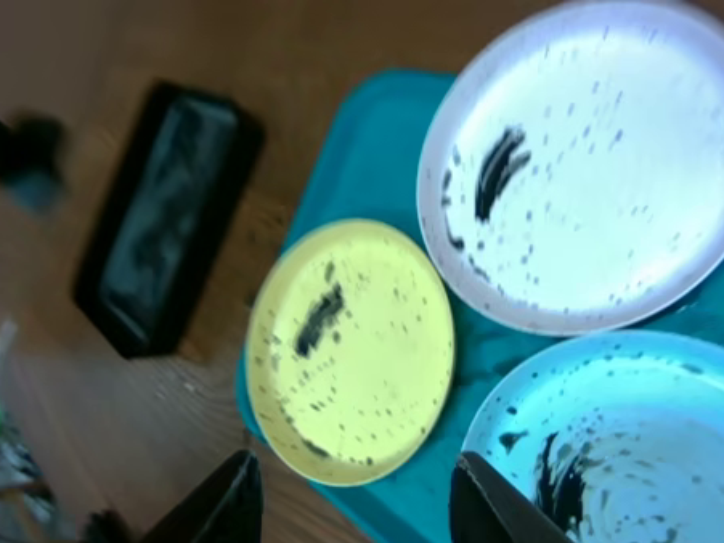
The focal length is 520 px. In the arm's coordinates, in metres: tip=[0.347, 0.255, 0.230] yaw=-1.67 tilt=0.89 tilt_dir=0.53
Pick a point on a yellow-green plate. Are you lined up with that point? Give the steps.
Yellow-green plate: pixel (352, 326)
Where the gripper would land if lowered straight down: (608, 443)
Gap right in the image ≈ -0.170 m
Gap up in the image ≈ 0.080 m
Image right, in the arm's axes = (cos(yaw), sin(yaw)) = (cos(-1.67), sin(-1.67)) = (-0.099, -0.995)
Image up, in the arm's axes = (-sin(yaw), cos(yaw)) = (0.995, -0.099)
Move = gap right * image right + gap up * image up = -0.170 * (-0.099, -0.995) + 0.080 * (0.995, -0.099) = (0.096, 0.161) m
Target = tip + move = (0.347, 0.255) + (0.096, 0.161) = (0.443, 0.416) m
Length of the move = sqrt(0.096^2 + 0.161^2) = 0.187 m
Lined up (within 0.02 m)? 0.187 >= 0.02, so no
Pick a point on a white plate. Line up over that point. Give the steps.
White plate: pixel (602, 119)
Where the gripper would land if lowered straight down: (608, 443)
Gap right in the image ≈ 0.017 m
Gap up in the image ≈ 0.179 m
Image right, in the arm's axes = (cos(yaw), sin(yaw)) = (cos(-1.67), sin(-1.67)) = (-0.099, -0.995)
Image up, in the arm's axes = (-sin(yaw), cos(yaw)) = (0.995, -0.099)
Move = gap right * image right + gap up * image up = 0.017 * (-0.099, -0.995) + 0.179 * (0.995, -0.099) = (0.176, -0.035) m
Target = tip + move = (0.347, 0.255) + (0.176, -0.035) = (0.523, 0.220) m
Length of the move = sqrt(0.176^2 + (-0.035)^2) = 0.179 m
Lined up before the move (within 0.02 m)? 0.179 >= 0.02, so no
